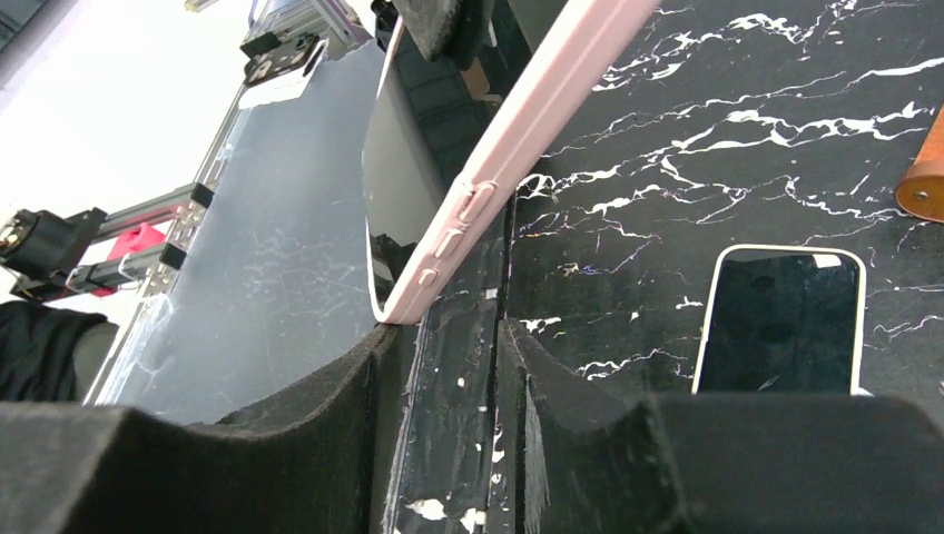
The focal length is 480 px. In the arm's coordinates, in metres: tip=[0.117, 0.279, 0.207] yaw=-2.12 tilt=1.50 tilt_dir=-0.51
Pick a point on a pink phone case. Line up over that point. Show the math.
Pink phone case: pixel (598, 25)
Spot straight below the gripper: (447, 328)
Error right in the image ≈ 0.066 m
Error up in the image ≈ -0.008 m (measured parallel to the ground, though from here the point appears above the landing spot)
Image right, in the arm's axes = (cos(yaw), sin(yaw)) = (cos(-2.12), sin(-2.12)) = (-0.522, -0.853)
Image up, in the arm's axes = (-sin(yaw), cos(yaw)) = (0.853, -0.522)
Move = error right · image right + error up · image up = 0.066 · (-0.522, -0.853) + (-0.008) · (0.853, -0.522) = (-0.041, -0.052) m
Target = tip + move = (0.117, 0.279) + (-0.041, -0.052) = (0.076, 0.227) m
Length of the move = √((-0.041)² + (-0.052)²) = 0.066 m
Lined up before the move (within 0.02 m)? 0.066 ≥ 0.02, so no
